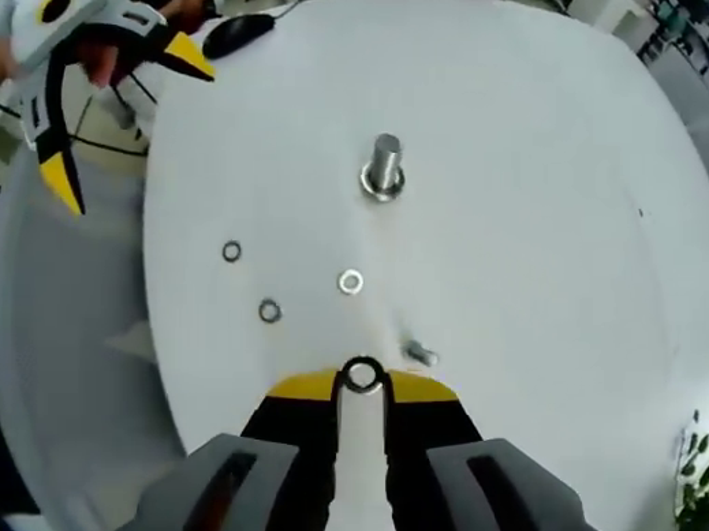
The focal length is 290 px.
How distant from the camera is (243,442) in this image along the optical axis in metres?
0.057

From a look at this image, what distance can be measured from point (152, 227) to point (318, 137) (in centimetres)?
18.6

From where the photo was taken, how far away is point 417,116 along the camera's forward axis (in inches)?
10.06

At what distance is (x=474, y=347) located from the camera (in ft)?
0.695

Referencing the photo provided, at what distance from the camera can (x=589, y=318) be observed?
0.214 metres

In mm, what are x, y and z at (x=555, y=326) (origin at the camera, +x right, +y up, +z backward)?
(181, -59, -214)

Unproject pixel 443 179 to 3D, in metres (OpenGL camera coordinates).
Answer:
(0.079, 0.075, -0.241)

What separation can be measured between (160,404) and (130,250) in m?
0.155

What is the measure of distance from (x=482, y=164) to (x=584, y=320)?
0.184 metres

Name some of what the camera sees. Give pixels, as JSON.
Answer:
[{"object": "single held washer", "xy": [362, 361]}]

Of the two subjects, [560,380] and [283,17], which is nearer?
[560,380]

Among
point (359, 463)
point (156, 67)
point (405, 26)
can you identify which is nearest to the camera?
point (359, 463)

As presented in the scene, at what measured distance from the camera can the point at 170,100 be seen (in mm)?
267

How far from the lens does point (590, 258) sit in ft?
0.743

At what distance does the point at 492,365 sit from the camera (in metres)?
0.209

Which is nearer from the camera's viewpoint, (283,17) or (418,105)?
(418,105)

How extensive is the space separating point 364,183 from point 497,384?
0.653 ft

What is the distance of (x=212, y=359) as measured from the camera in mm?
209
